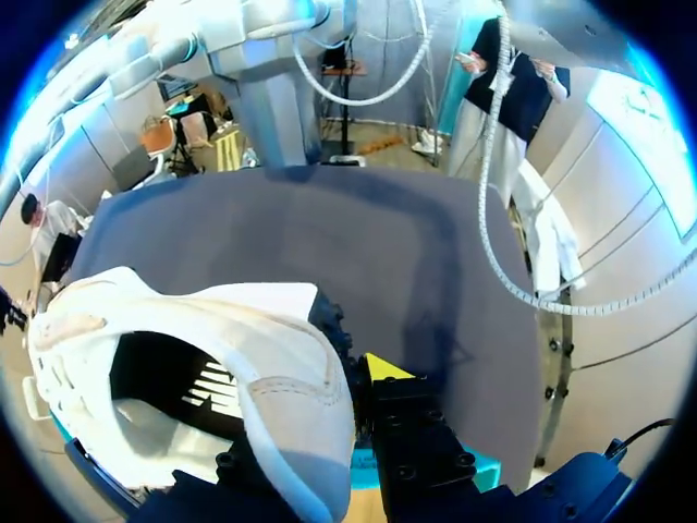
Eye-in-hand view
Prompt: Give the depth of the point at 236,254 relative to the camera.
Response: 18.2 in.

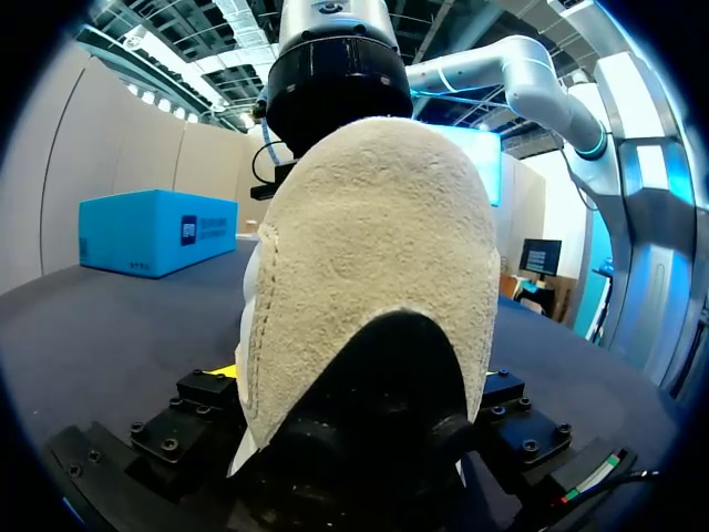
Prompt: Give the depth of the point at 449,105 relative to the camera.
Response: 149.8 in.

